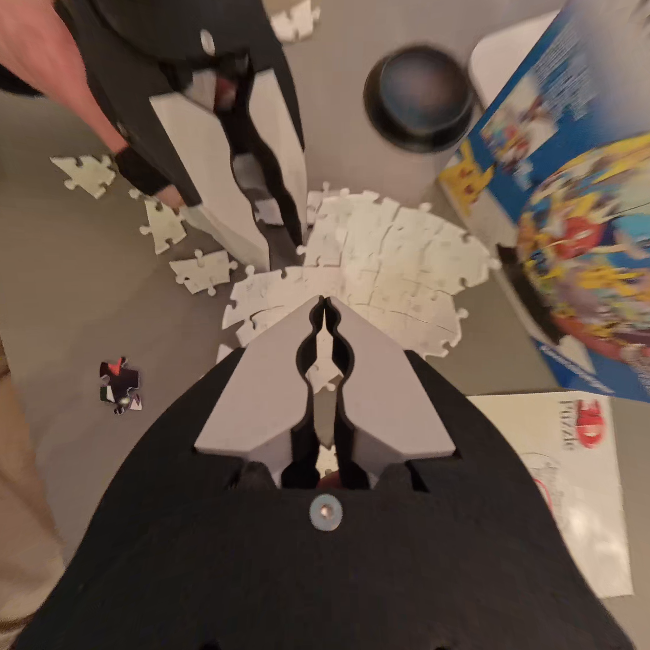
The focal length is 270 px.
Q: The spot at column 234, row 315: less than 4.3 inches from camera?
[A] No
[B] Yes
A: A
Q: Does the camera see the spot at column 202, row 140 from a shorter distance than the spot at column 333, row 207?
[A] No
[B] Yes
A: B
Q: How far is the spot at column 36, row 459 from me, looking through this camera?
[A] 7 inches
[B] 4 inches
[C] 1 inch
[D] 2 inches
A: A
